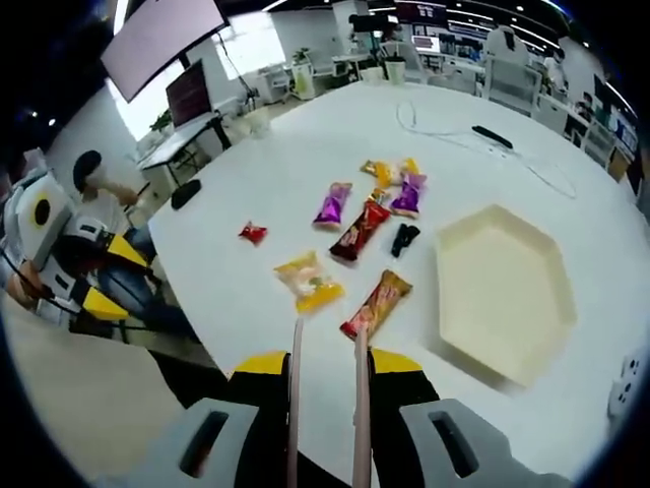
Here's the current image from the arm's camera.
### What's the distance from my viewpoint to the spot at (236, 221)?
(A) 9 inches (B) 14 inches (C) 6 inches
B

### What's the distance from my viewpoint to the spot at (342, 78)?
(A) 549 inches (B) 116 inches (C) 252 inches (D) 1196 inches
B

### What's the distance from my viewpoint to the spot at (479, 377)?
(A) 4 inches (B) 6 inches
B

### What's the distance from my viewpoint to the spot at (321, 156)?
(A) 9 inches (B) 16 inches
B

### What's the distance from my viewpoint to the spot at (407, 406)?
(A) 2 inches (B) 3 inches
A

